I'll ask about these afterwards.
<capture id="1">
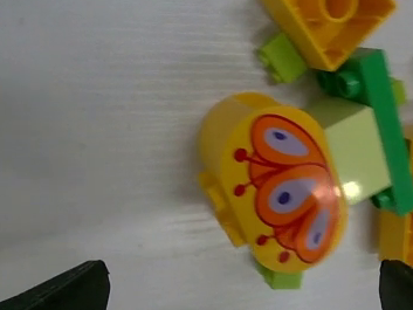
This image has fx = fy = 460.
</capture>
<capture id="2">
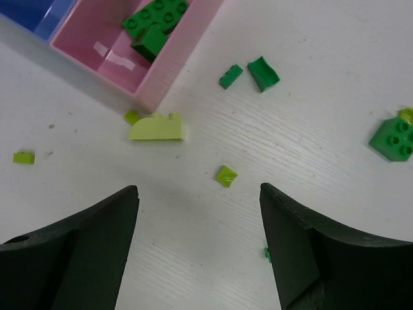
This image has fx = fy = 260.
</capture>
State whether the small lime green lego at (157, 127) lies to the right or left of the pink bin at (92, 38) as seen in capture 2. Right.
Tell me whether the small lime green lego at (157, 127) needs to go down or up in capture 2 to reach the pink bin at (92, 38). Up.
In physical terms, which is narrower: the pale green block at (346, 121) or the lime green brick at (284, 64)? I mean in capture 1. The lime green brick.
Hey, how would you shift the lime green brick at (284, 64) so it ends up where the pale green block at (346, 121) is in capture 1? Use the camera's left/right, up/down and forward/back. 0.020 metres to the right / 0.022 metres down / 0.010 metres back.
